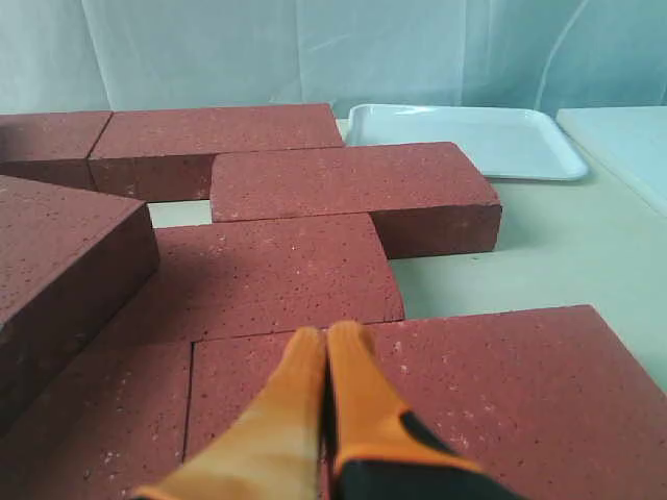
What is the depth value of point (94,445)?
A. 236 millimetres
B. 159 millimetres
A. 236 millimetres
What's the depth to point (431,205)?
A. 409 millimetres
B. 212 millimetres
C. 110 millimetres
A. 409 millimetres
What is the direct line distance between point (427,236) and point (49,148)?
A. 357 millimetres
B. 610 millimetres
A. 357 millimetres
